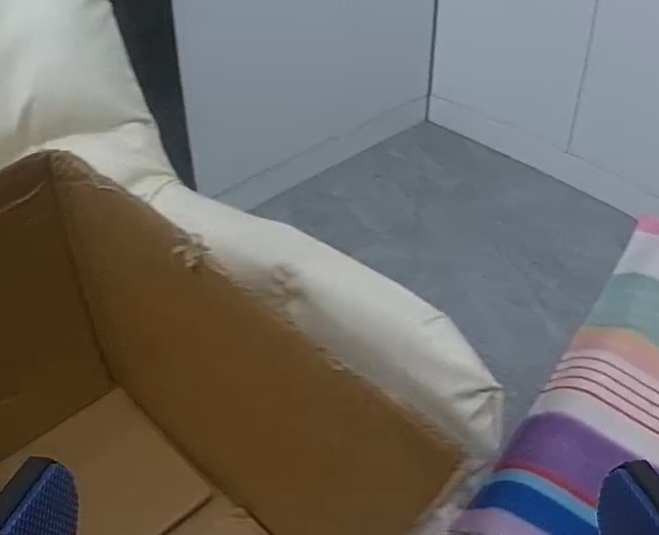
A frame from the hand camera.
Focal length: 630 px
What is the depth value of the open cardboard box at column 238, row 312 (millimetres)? 259
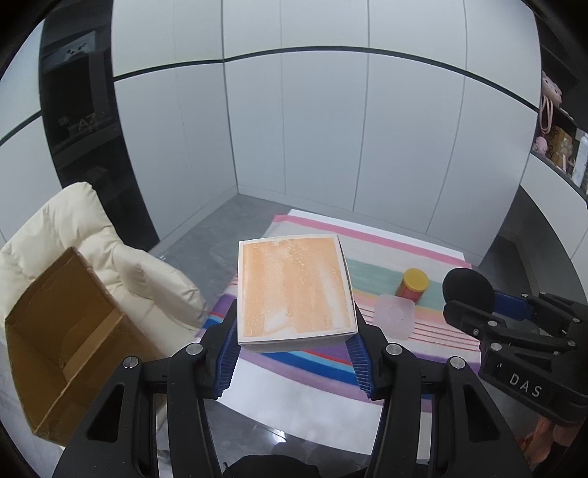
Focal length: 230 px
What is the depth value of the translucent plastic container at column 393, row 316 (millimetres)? 385
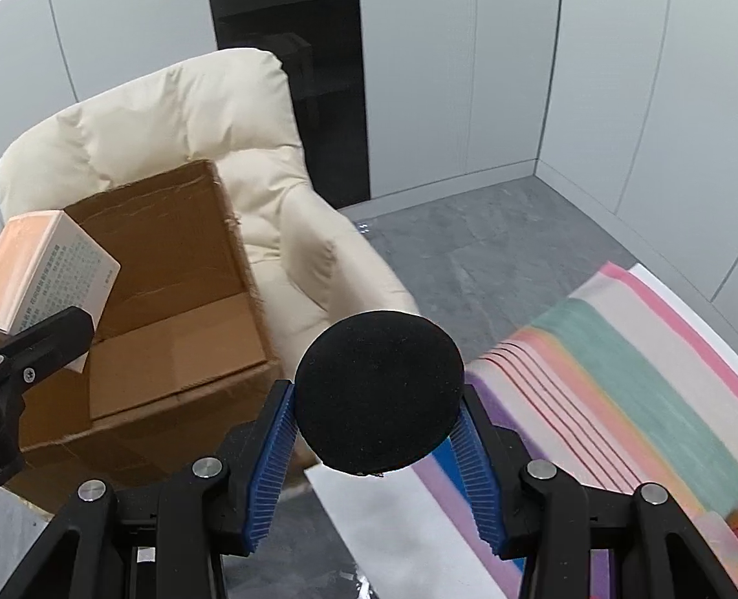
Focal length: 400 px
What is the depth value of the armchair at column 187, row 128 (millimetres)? 528
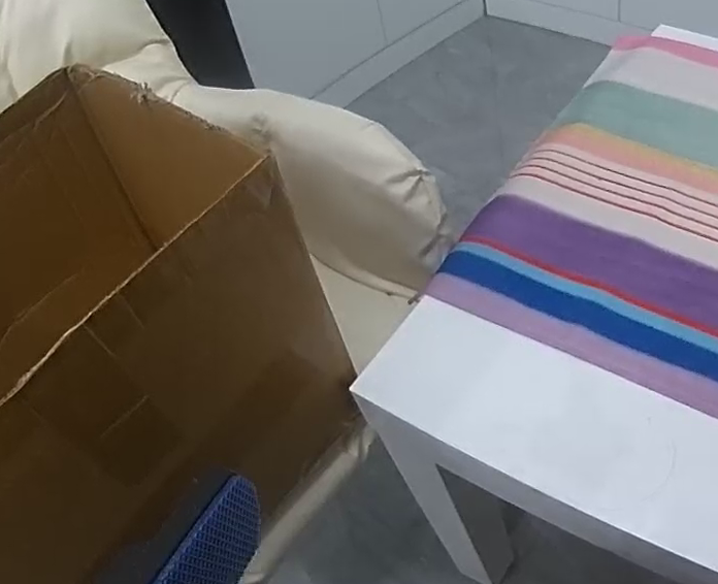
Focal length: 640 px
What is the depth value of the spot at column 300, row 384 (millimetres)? 371
